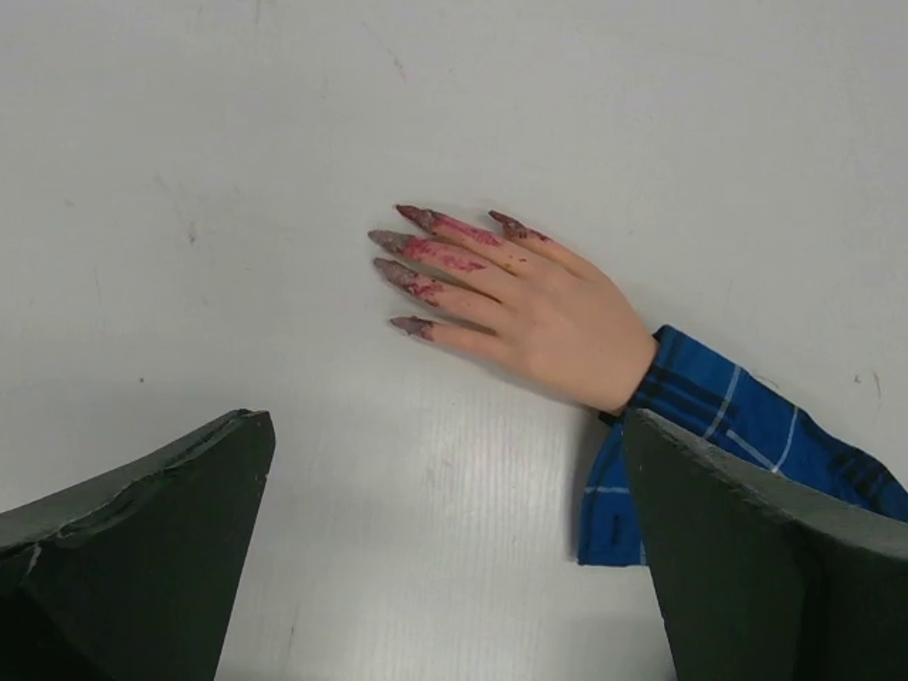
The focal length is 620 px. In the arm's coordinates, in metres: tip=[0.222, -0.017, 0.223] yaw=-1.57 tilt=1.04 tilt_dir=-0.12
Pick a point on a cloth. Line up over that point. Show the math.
Cloth: at (698, 389)
Where the gripper would land: (378, 434)
Gap right in the image ≈ 0.168 m
Gap up in the image ≈ 0.024 m
Image right, in the arm's axes = (cos(yaw), sin(yaw)) = (cos(-1.57), sin(-1.57)) = (0.001, -1.000)
Image up, in the arm's axes = (-sin(yaw), cos(yaw)) = (1.000, 0.001)
Move = gap right × image right + gap up × image up = 0.168 × (0.001, -1.000) + 0.024 × (1.000, 0.001) = (0.024, -0.168) m
Target = tip + move = (0.222, -0.017) + (0.024, -0.168) = (0.246, -0.185) m
Length of the move = √(0.024² + (-0.168)²) = 0.170 m
Lined up before the move (within 0.02 m)? 0.170 ≥ 0.02, so no
